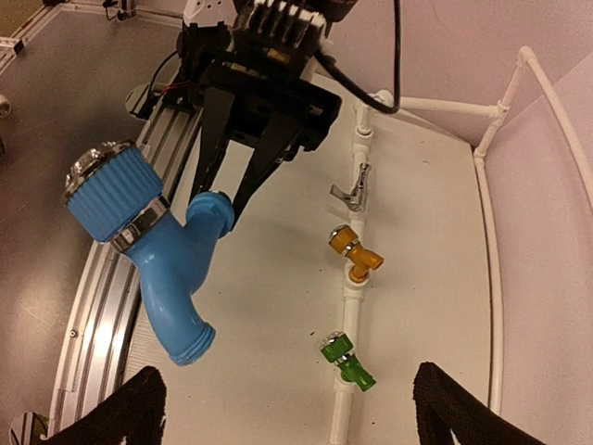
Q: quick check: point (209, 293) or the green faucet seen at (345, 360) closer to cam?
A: Pretty sure it's the green faucet seen at (345, 360).
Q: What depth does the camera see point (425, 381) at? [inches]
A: It's about 3.3 in away.
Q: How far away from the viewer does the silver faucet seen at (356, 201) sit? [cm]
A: Maybe 49.9 cm.
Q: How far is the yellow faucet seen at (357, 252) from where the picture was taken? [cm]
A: 42.3 cm or so.
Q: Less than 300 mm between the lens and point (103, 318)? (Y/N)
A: N
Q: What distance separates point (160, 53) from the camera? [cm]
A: Close to 60.0 cm.
